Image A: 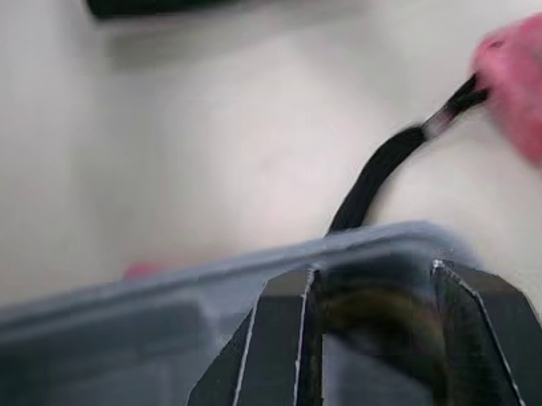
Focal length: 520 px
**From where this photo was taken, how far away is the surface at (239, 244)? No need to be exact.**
135 millimetres

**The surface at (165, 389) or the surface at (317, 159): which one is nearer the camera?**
the surface at (165, 389)

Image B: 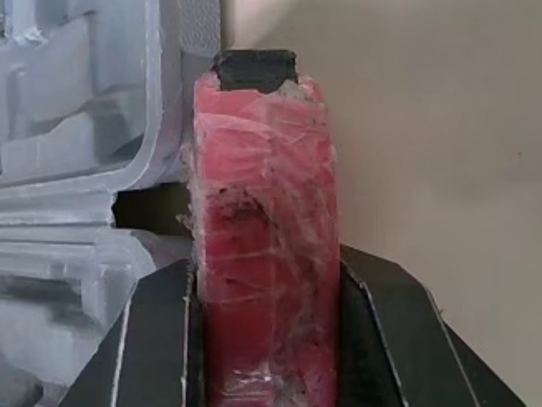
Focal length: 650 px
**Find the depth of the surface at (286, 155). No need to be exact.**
82 millimetres

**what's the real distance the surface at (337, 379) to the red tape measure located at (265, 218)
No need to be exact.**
22 millimetres

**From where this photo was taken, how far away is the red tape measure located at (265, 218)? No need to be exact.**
78 millimetres

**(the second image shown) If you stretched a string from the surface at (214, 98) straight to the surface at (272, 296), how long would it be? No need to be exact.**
27 millimetres

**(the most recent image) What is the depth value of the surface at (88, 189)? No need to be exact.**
144 millimetres

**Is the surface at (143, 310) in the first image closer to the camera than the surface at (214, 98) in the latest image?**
no

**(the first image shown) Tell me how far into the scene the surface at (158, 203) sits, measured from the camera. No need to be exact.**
147 millimetres

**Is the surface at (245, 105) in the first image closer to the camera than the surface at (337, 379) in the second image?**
no

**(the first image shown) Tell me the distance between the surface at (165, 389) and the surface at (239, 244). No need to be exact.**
41 millimetres

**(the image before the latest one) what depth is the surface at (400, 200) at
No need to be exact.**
135 millimetres

